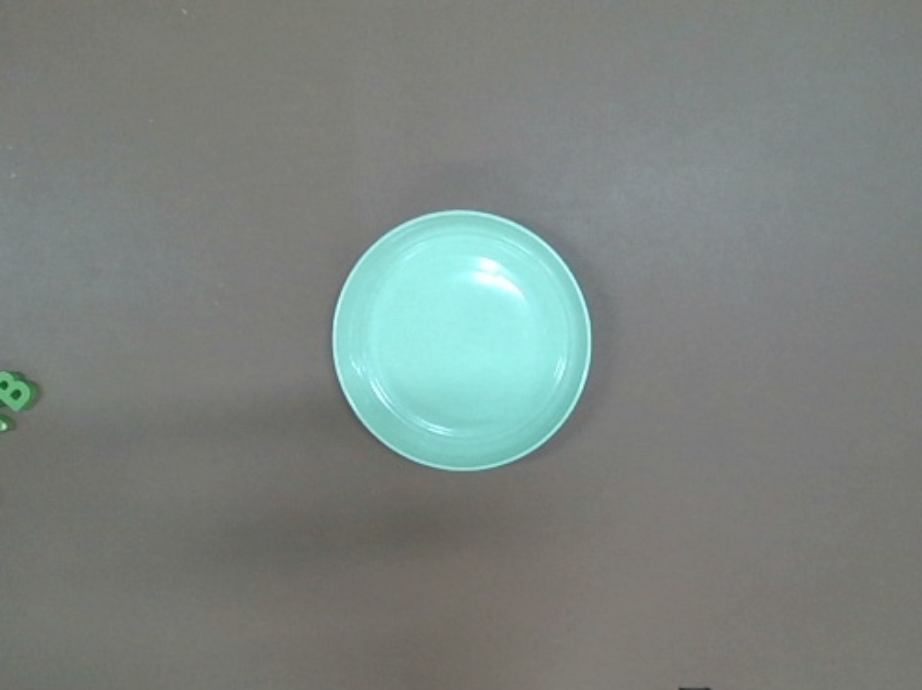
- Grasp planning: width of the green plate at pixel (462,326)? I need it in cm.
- 19.6 centimeters
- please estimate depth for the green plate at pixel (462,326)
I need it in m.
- 0.562 meters
